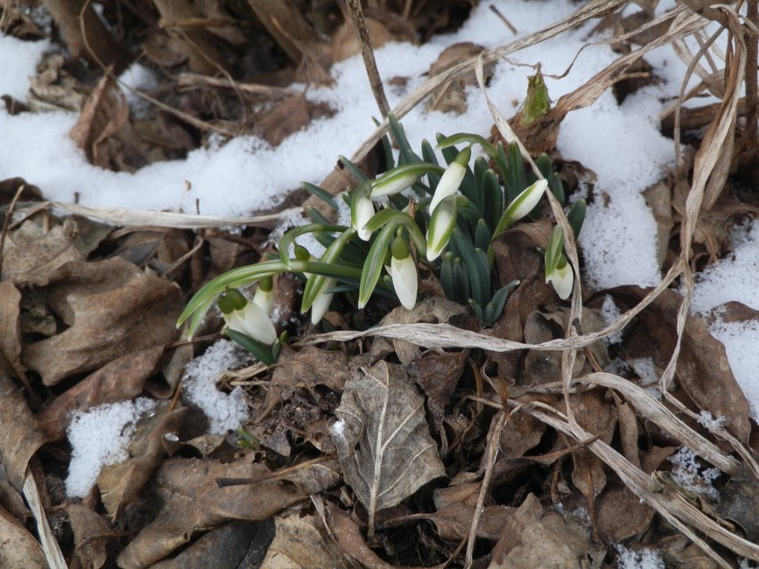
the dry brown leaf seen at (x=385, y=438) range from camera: 30.6 cm
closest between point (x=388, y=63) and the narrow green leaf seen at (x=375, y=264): the narrow green leaf seen at (x=375, y=264)
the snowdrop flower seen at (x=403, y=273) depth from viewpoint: 30.8 cm
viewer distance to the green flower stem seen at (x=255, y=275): 32.0 cm
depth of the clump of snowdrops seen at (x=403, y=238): 30.8 cm
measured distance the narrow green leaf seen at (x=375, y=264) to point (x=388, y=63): 15.8 cm
